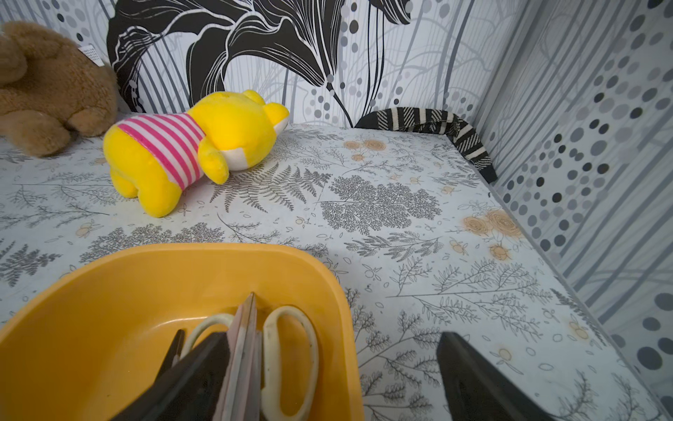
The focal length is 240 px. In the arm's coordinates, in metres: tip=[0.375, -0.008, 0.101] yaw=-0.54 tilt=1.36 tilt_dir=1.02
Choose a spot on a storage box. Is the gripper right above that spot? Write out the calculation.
Storage box: pixel (108, 291)
Where the gripper would land: (323, 403)
Gap right in the image ~ -0.131 m
Gap up in the image ~ 0.036 m
Image right, in the arm's axes = (cos(yaw), sin(yaw)) = (cos(-0.54), sin(-0.54)) = (0.858, -0.514)
Image up, in the arm's axes = (-sin(yaw), cos(yaw)) = (0.514, 0.858)
Move = gap right * image right + gap up * image up = -0.131 * (0.858, -0.514) + 0.036 * (0.514, 0.858) = (-0.094, 0.098) m
Target = tip + move = (0.375, -0.008) + (-0.094, 0.098) = (0.281, 0.090) m
Distance to move = sqrt((-0.094)**2 + 0.098**2) = 0.136 m
Lined up (within 0.02 m)? 0.136 >= 0.02, so no
